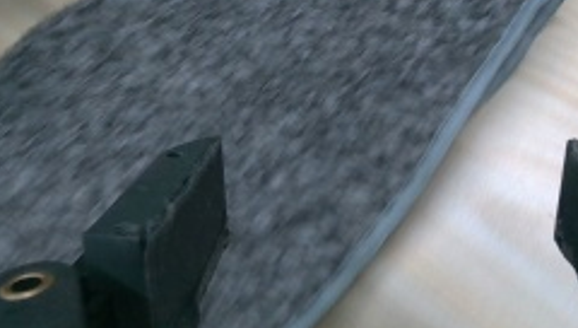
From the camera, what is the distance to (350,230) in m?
0.148

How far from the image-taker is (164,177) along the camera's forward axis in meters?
0.084

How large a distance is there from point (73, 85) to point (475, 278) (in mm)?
150

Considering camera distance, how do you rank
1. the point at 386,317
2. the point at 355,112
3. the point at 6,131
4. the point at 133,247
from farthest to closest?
the point at 6,131 → the point at 355,112 → the point at 386,317 → the point at 133,247

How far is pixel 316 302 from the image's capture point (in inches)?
5.56

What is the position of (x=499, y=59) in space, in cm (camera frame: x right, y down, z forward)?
(6.7, -3.3, 16.0)

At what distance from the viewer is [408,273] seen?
0.493ft

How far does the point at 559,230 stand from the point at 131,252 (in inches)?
2.84

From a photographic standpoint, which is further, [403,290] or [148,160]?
[148,160]

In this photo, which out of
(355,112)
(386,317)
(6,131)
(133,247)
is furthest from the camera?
(6,131)

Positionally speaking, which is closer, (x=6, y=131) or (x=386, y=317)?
(x=386, y=317)

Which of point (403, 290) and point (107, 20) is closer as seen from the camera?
point (403, 290)

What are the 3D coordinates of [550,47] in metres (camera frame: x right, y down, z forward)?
(0.095, -0.042, 0.178)

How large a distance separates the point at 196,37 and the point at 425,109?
0.088m

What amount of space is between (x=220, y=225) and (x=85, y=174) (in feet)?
0.330

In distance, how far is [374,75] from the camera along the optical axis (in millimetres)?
171

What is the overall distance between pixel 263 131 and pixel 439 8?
0.242 feet

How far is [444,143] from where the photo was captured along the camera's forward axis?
0.154 metres

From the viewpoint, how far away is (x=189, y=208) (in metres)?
0.081

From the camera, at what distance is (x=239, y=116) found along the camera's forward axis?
6.85 inches

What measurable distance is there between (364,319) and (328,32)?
97mm

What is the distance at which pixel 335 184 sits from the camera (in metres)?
0.156

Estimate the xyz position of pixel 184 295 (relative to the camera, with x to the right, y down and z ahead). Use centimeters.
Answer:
(-1.5, 1.9, 7.9)
